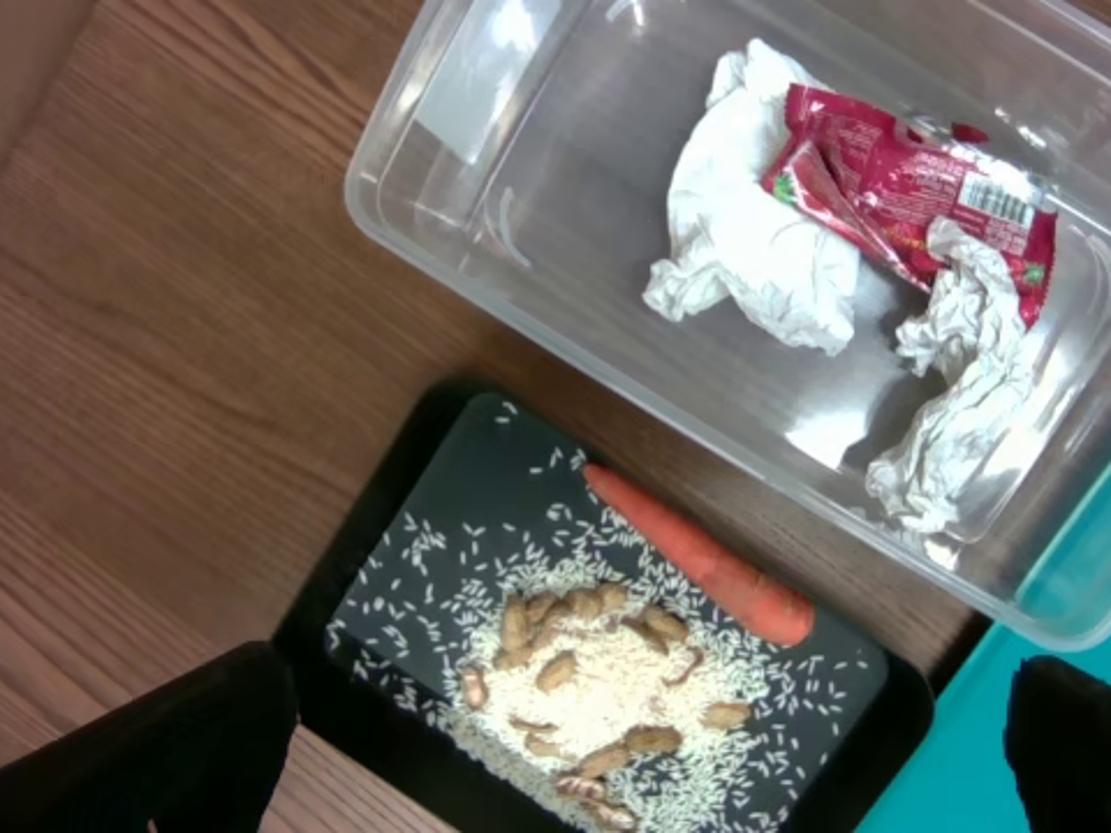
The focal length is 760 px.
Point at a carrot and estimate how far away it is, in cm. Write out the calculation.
Pixel: (760, 602)
Edge pixels: (593, 492), (808, 635)
Span in pixels = sqrt((808 - 593)^2 + (635 - 492)^2) = 258 px
Actual span: about 12.0 cm
Depth = focal length * actual span / span in pixels = 760 * 12.0 / 258 = 35.3 cm
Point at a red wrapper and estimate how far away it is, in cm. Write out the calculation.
Pixel: (873, 181)
Edge pixels: (783, 152), (1054, 245)
Span in pixels = sqrt((1054 - 783)^2 + (245 - 152)^2) = 287 px
Actual span: about 12.3 cm
Depth = focal length * actual span / span in pixels = 760 * 12.3 / 287 = 32.6 cm
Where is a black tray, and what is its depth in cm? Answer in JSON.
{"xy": [477, 459], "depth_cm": 37.3}
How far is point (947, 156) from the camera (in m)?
0.32
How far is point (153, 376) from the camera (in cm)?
38.4
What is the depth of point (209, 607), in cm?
38.9
